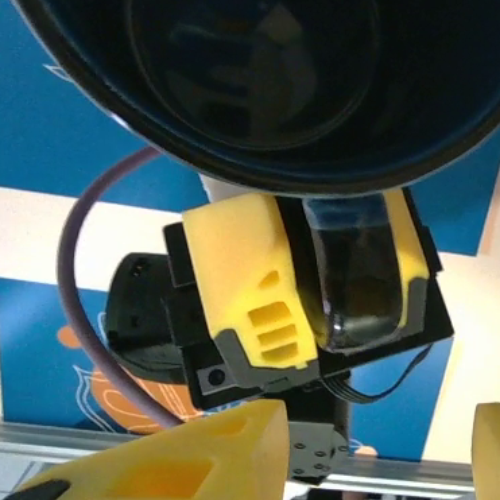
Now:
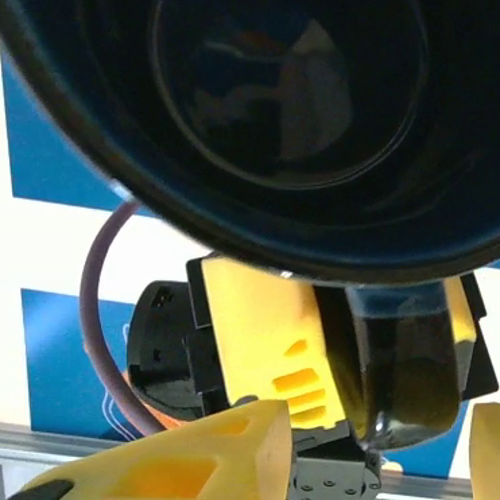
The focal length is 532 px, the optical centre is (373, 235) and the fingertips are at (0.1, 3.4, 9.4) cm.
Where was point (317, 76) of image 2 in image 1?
[283, 52]
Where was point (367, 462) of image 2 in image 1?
[336, 425]
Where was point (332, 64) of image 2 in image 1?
[296, 41]
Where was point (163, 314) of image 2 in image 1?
[141, 283]
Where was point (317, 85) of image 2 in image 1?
[283, 61]
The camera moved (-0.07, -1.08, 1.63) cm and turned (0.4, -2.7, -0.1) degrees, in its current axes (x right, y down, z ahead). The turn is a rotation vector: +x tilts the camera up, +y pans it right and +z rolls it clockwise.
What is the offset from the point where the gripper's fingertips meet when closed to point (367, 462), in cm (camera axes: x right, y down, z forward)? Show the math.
Same point in image 1: (336, 425)
Lens distortion: small
With the camera's turn undone = (336, 425) rotated by (-0.4, 2.7, 0.1) degrees = (361, 429)
Parallax in y = 429 - 462 = -33 px
Pixels from centre = 429 - 235 = 194 px
Depth = (focal length * move down - pixels from centre * move ahead) / parallax = (532 * (-1.08) - 194 * 1.63) / (-33) = (-574.56 - 316.22) / (-33) = -890.78 / (-33) = 27.0 cm
Right of the camera = (x - centre x) * depth / focal length = (367 - 373) * 27.0 / 532 = -0.3 cm
Down from the camera = (y - centre y) * depth / focal length = (462 - 235) * 27.0 / 532 = 11.5 cm
From the fingertips = (right, down, depth) - fingertips = (-0.3, 11.5, 27.0) - (0.1, 3.4, 9.4) = (-0.4, 8.1, 17.6) cm
Between the fingers? no
